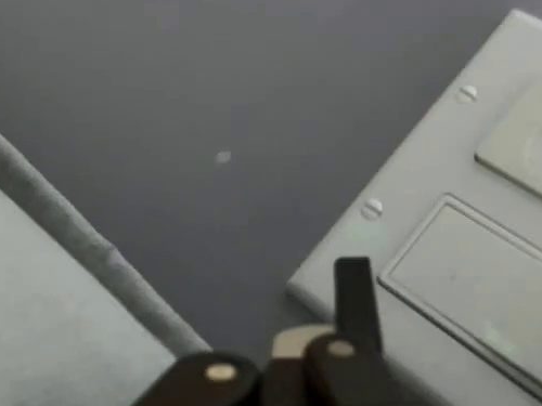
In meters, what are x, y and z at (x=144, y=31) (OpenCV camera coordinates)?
(-0.046, -0.063, 0.297)

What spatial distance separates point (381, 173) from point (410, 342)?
0.173ft

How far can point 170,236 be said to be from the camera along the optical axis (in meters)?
0.257

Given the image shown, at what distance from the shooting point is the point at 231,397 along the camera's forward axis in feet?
0.365

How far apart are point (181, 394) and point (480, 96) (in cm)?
15.4

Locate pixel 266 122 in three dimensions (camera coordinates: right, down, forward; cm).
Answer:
(-0.1, -2.6, 26.2)

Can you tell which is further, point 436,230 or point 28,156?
point 28,156

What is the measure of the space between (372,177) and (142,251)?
0.255 ft

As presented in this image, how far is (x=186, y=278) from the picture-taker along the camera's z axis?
0.249 metres

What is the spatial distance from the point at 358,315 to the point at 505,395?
0.255 ft

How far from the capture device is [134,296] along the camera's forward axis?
24.8 cm

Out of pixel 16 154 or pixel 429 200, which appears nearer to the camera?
pixel 429 200

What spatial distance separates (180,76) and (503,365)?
0.493 ft

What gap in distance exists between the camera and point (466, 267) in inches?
8.37

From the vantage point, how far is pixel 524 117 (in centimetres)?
22.4

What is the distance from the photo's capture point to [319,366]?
120mm

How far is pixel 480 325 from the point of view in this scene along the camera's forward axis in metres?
0.205

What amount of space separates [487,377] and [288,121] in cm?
10.5

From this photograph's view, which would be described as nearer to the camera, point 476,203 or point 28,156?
point 476,203

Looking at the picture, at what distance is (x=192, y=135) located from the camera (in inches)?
10.63

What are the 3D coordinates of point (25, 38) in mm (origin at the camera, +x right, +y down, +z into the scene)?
(-94, -63, 314)
